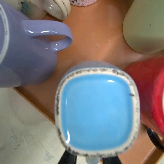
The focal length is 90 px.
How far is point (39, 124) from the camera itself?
17.1 centimetres

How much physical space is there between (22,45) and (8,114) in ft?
0.472

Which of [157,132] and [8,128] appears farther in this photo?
[8,128]

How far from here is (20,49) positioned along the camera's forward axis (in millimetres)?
85

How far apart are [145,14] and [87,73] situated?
0.103 m

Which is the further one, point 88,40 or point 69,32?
point 88,40

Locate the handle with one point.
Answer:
(92,161)

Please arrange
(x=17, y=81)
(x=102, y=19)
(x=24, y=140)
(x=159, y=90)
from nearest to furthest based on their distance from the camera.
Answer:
(x=159, y=90)
(x=17, y=81)
(x=102, y=19)
(x=24, y=140)

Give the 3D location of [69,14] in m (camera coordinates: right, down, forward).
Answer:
(-0.020, -0.107, 0.155)

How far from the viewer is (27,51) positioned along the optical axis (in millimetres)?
92

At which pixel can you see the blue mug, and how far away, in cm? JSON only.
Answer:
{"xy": [97, 112], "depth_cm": 5.6}

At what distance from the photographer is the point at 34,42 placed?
9.7 centimetres

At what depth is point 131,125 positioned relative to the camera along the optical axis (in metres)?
0.055

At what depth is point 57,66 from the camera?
6.31 inches

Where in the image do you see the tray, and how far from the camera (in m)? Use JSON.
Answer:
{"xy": [91, 42], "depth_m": 0.154}

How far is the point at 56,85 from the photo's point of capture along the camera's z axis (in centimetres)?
16.2

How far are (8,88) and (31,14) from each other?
0.122 m

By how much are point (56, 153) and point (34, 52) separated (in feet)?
0.533

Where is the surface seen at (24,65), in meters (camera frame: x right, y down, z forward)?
(-0.056, -0.016, 0.096)

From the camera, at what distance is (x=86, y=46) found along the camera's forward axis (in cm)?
15.5
